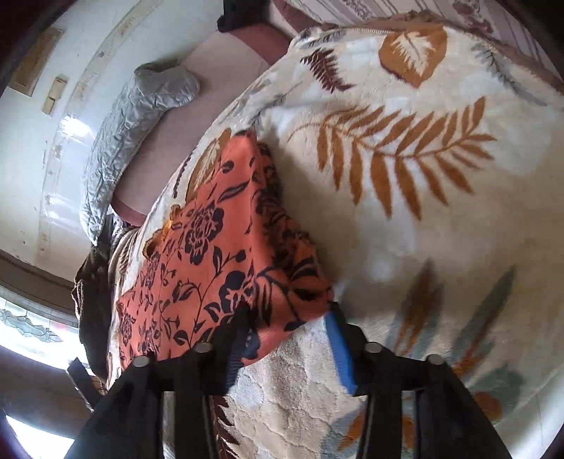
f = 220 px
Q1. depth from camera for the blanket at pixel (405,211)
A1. 12 cm, roughly.

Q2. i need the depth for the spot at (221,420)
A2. The camera is 15 cm from the spot at (221,420).

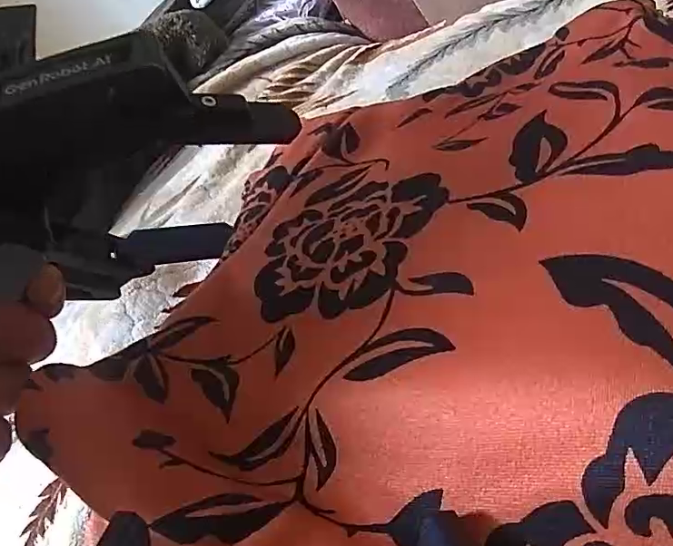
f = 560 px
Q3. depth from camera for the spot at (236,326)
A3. 20 cm, roughly.

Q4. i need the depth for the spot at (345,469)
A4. The camera is 14 cm from the spot at (345,469).

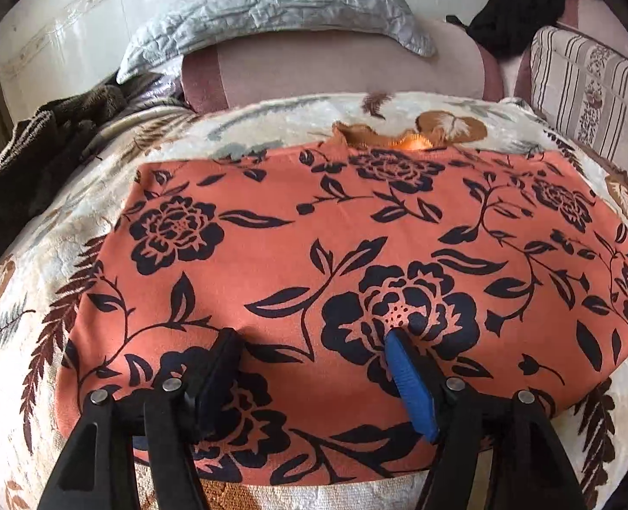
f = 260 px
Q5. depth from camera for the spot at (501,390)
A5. 8 cm, roughly.

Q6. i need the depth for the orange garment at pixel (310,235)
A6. The camera is 15 cm from the orange garment at pixel (310,235).

